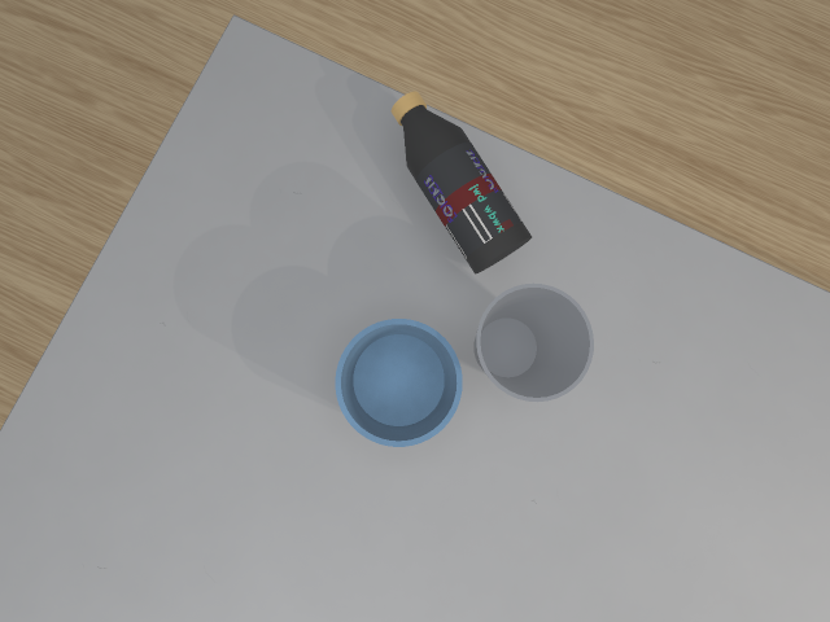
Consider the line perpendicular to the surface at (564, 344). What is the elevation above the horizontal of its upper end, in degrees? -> 7
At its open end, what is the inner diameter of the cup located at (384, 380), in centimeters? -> 8.8
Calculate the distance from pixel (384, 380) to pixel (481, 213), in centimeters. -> 17.1
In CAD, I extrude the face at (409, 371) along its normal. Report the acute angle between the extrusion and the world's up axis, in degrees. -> 0
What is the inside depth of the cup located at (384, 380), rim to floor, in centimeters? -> 7.7
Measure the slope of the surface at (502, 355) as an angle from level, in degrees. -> 0
